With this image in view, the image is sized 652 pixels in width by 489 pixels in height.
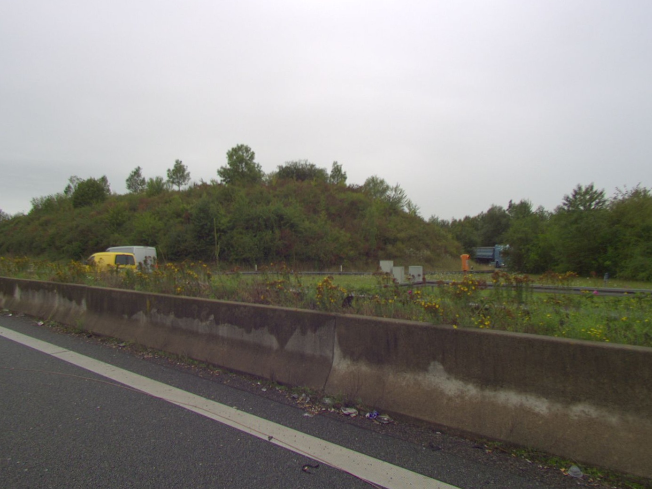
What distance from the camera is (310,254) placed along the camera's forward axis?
58108 millimetres

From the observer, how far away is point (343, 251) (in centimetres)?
5974

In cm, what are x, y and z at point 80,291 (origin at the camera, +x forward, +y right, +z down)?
(866, -476, 88)

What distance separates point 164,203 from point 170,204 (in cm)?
108

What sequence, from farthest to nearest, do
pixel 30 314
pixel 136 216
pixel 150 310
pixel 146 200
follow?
pixel 146 200
pixel 136 216
pixel 30 314
pixel 150 310

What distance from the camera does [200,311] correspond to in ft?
20.2

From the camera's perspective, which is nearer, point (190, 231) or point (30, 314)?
point (30, 314)

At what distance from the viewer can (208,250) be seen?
5666 centimetres

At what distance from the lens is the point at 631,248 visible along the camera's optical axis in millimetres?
34614

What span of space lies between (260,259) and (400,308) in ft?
170

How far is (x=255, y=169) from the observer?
256 feet

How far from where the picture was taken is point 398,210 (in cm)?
7577

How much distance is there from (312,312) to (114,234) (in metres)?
66.3

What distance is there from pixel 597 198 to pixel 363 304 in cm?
3937

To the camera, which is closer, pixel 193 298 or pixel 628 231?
pixel 193 298

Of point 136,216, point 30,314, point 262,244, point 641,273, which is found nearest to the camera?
point 30,314

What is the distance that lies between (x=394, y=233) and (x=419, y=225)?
7828mm

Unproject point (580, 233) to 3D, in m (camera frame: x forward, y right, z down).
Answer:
(38.04, 19.35, -0.79)

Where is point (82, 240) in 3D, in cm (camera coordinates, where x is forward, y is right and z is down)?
(6653, -3631, -52)

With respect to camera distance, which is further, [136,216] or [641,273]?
[136,216]

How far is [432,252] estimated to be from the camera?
6848 centimetres

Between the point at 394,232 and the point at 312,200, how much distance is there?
41.4 feet

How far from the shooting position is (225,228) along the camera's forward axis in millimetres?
57778
